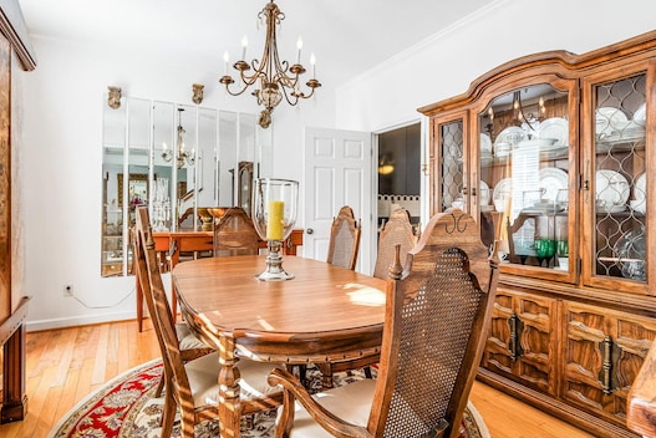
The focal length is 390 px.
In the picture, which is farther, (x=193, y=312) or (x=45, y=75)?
(x=45, y=75)

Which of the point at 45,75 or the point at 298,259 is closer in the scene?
the point at 298,259

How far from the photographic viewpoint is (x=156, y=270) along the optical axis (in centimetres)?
132

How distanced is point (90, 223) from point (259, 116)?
209cm

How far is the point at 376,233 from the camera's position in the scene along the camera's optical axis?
4574mm

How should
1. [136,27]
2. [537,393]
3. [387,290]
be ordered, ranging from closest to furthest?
[387,290], [537,393], [136,27]

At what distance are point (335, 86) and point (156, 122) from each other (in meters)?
2.18

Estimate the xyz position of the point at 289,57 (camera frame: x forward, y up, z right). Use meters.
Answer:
(3.93, 1.63, -0.40)

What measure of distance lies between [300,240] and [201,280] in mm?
2228

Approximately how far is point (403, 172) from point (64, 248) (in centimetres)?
432

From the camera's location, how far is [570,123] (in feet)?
6.99

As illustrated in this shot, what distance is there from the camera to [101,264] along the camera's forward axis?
3.70 meters

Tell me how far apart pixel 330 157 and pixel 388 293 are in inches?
135

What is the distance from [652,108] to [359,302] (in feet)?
5.26

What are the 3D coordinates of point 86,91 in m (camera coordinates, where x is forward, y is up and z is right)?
(3.60, 1.20, -2.28)

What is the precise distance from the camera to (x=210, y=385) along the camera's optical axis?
147 cm

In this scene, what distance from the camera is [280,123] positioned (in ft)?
15.2

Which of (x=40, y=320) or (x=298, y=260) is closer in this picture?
(x=298, y=260)

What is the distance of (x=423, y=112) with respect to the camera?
3004 millimetres

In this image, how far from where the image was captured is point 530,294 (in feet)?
7.45

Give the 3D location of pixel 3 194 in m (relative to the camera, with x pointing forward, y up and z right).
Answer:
(1.54, 0.10, -1.32)

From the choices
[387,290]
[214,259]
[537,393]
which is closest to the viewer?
[387,290]

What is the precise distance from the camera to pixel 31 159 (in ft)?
11.1
